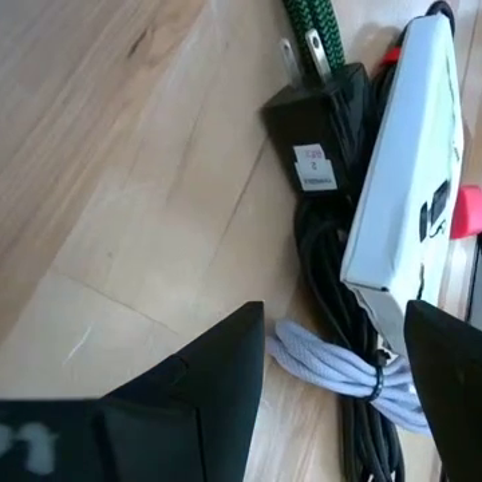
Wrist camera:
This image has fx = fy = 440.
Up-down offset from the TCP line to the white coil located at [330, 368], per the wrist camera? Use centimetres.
3.6 cm down
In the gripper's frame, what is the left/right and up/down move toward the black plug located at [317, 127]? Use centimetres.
0.4 cm to the left and 4.2 cm up
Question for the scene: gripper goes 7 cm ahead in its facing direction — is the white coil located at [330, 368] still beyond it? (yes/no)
no
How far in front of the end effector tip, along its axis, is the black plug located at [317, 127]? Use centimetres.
roughly 5.6 cm
